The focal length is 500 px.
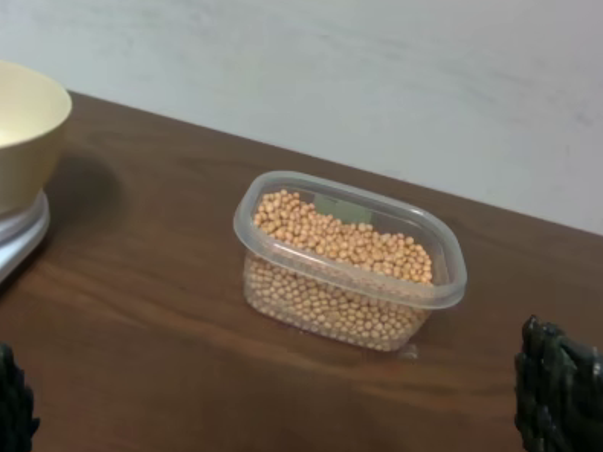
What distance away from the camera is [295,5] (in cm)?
52.9

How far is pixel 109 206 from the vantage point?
0.418 m

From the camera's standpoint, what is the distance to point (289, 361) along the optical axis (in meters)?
0.331

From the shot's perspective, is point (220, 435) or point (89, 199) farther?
point (89, 199)

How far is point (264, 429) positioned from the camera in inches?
11.14

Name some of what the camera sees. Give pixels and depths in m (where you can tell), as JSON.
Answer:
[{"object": "clear rounded-rectangular plastic tub", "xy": [241, 225]}, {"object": "small round tan-yellow beans", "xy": [347, 243], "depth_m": 0.378}]

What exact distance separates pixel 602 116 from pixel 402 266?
35.4cm

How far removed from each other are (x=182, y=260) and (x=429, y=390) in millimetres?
202

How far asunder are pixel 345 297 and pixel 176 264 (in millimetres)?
138

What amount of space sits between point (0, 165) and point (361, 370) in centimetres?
26.1

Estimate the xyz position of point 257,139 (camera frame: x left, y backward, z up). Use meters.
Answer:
(0.056, -0.612, 0.108)

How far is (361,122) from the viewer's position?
590 mm

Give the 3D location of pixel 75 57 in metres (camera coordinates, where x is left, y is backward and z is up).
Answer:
(0.276, -0.576, 0.206)

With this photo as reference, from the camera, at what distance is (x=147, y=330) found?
31.8cm

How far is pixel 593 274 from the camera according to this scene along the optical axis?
553mm

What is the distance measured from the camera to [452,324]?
0.414 meters

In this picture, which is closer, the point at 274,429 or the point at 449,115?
the point at 274,429

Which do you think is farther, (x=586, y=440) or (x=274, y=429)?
(x=274, y=429)
